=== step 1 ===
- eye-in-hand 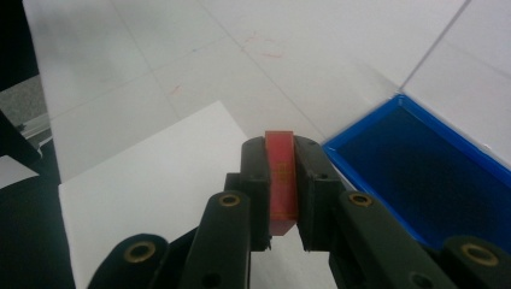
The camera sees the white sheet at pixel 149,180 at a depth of 20.5 cm.
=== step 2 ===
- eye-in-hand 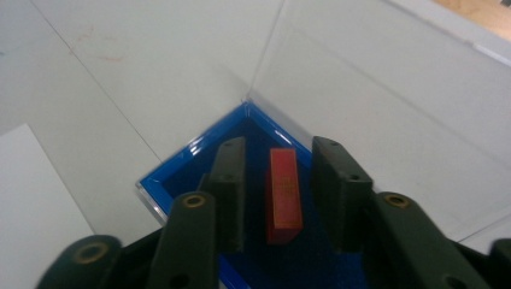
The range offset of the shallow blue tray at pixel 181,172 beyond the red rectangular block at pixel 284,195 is 5.5 cm.
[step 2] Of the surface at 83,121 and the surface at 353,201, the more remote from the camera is the surface at 83,121.
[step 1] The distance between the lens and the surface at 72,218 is 19.5 cm.
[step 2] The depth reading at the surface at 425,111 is 19.4 cm.
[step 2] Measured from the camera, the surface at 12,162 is 16.2 cm away.
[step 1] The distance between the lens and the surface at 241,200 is 7.1 cm.
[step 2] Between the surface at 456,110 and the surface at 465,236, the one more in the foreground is the surface at 465,236.
